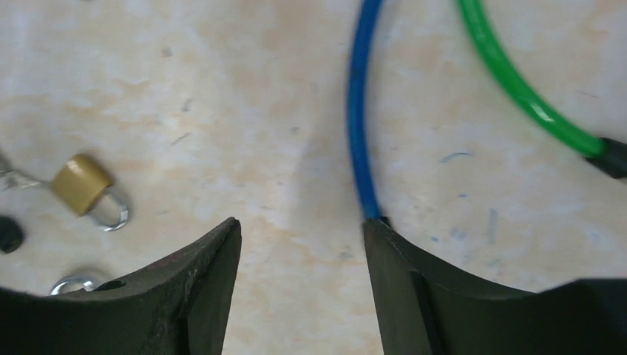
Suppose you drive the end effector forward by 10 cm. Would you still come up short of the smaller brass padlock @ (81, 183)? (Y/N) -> N
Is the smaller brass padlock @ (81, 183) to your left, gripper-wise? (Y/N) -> Y
